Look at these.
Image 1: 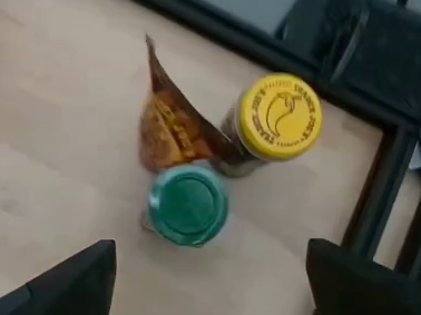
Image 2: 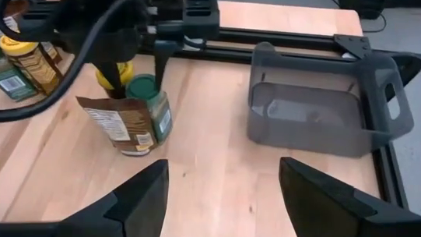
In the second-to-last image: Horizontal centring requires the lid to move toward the left.
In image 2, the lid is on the left.
